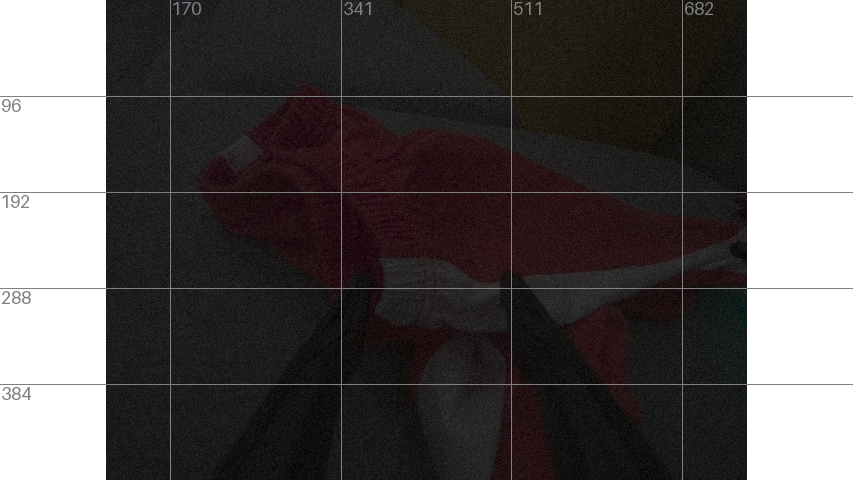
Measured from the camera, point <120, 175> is 17.5cm away.
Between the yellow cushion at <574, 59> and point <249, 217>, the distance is 63.9cm.
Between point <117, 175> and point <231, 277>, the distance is 10.1cm.
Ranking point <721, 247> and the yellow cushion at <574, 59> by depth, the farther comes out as the yellow cushion at <574, 59>.
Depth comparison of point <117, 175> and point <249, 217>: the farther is point <117, 175>.
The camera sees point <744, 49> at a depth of 57.8cm.
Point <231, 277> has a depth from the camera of 14.5cm.
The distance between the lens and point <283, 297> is 14.5cm.
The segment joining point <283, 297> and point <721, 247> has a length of 28.7cm.
